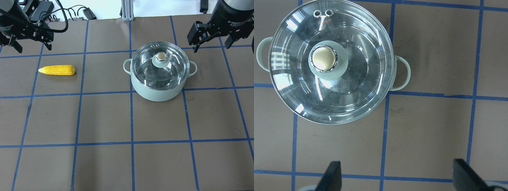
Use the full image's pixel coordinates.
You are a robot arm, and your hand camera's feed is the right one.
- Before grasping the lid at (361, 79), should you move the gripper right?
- no
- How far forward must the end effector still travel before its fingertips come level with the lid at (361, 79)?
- about 298 millimeters
